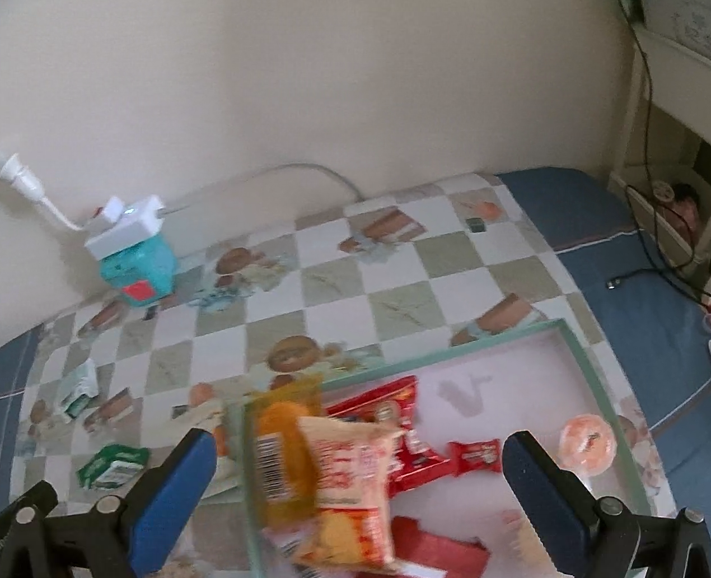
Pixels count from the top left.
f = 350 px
### nearer the camera? the surface at (286, 405) or the surface at (630, 157)
Should be the surface at (286, 405).

### which is deeper the surface at (536, 160) or the surface at (122, 223)
The surface at (536, 160) is further.

### What's the additional depth of the surface at (599, 197) compared with the surface at (559, 551)? Measure in centimetres.
Close to 35.7 cm.

### What is the direct line distance between the surface at (122, 223) and the surface at (559, 551)? Measure in centimetres.
That's roughly 45.2 cm.

### Could you estimate how far the surface at (70, 312) is from the camera? Measure in centimetres.
The camera is 44.6 cm from the surface at (70, 312).

